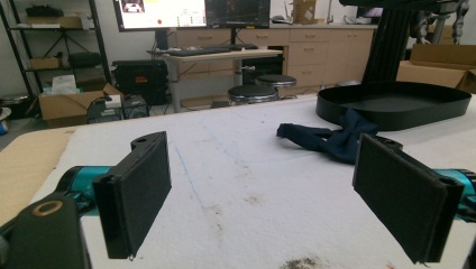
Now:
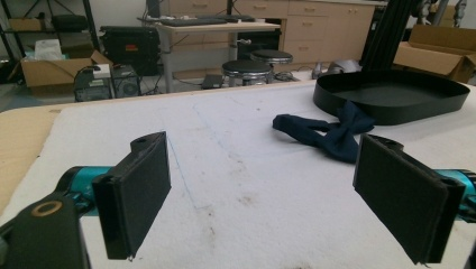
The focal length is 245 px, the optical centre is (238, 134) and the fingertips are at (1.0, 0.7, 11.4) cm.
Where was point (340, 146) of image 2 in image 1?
[344, 149]
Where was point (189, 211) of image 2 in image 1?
[197, 210]
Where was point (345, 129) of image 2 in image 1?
[347, 133]
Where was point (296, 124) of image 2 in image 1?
[300, 132]
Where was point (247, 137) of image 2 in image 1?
[252, 145]
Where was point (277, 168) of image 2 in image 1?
[283, 171]
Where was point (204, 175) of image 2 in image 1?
[212, 179]
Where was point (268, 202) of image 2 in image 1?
[274, 201]
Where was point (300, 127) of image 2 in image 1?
[303, 133]
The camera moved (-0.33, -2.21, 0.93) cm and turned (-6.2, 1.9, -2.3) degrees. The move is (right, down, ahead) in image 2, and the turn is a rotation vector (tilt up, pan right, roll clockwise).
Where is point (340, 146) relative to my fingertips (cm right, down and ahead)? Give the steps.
Same point in image 1: (344, 149)
Lens distortion: small
Corrected for the turn = (344, 149) rotated by (6.2, -1.9, 2.3) degrees = (334, 126)
Shift in y = 126 - 146 = -20 px
Pixels from centre = 126 - 134 = -8 px
Depth = (focal length * move down - pixels from centre * move ahead) / shift = (245 * (-2.21) - (-8) * 0.93) / (-20) = (-541.45 - (-7.44)) / (-20) = -534.01 / (-20) = 26.7 cm
Right of the camera: about 11.3 cm
Down from the camera: about 1.3 cm
Offset = (right, down, depth) - fingertips = (11.3, 1.3, 26.7) - (1.0, 0.7, 11.4) = (10.3, 0.6, 15.3) cm
If I closed now, would that point be between the fingertips? no
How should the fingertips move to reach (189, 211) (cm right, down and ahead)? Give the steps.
Same point in image 1: (197, 210)
Lens distortion: small
Corrected for the turn = (197, 210) rotated by (6.2, -1.9, 2.3) degrees = (187, 180)
Shift in y = 180 - 211 = -31 px
Pixels from centre = 180 - 134 = 46 px
Depth = (focal length * move down - pixels from centre * move ahead) / shift = (245 * (-2.21) - 46 * 0.93) / (-31) = (-541.45 - 42.78) / (-31) = -584.23 / (-31) = 18.8 cm
Right of the camera = (x - centre x) * depth / focal length = (189 - 238) * 18.8 / 245 = -3.8 cm
Down from the camera = (y - centre y) * depth / focal length = (211 - 134) * 18.8 / 245 = 5.9 cm
Offset = (right, down, depth) - fingertips = (-3.8, 5.9, 18.8) - (1.0, 0.7, 11.4) = (-4.8, 5.2, 7.4) cm
If I closed now, would that point be between the fingertips? no
